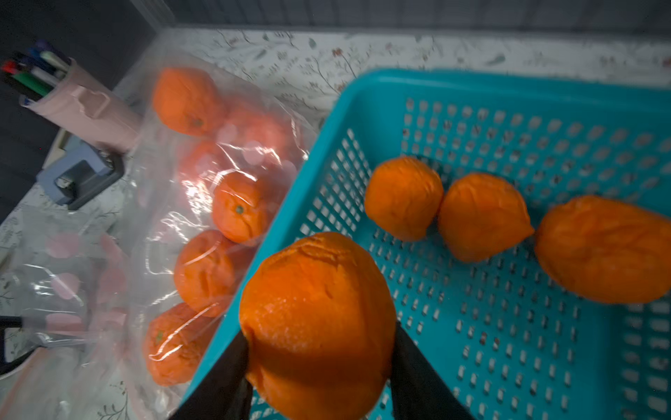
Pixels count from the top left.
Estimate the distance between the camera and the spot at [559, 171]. 17.8 centimeters
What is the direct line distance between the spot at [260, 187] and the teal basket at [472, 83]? 18.7 centimeters
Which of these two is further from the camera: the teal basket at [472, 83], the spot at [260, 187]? The spot at [260, 187]
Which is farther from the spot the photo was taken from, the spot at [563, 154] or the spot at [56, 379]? The spot at [56, 379]
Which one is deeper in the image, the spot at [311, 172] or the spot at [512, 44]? The spot at [512, 44]
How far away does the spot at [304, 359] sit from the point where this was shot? 7.4 centimeters
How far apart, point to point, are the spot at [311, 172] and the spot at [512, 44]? 32.8 centimeters
